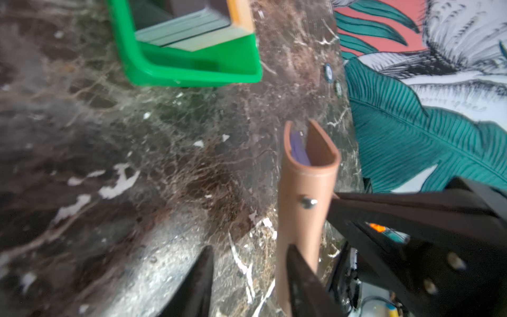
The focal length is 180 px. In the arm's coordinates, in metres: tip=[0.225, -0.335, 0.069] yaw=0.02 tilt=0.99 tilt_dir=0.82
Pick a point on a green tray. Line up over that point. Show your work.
Green tray: at (222, 64)
Going straight down, the gripper lands at: (191, 237)
Gap right in the picture ≈ 0.016 m
Gap up in the picture ≈ 0.135 m
Picture right, in the arm's axes = (cos(yaw), sin(yaw)) = (cos(0.02), sin(0.02)) = (1.000, 0.020)
Picture up, in the arm's axes = (-sin(yaw), cos(yaw)) = (-0.020, 1.000)
Move = gap right × picture right + gap up × picture up = 0.016 × (1.000, 0.020) + 0.135 × (-0.020, 1.000) = (0.013, 0.135) m
Target = tip + move = (0.225, -0.335) + (0.013, 0.135) = (0.238, -0.200) m
Distance to move = √(0.013² + 0.135²) = 0.136 m
Already lined up (within 0.02 m)? 0.136 ≥ 0.02, so no
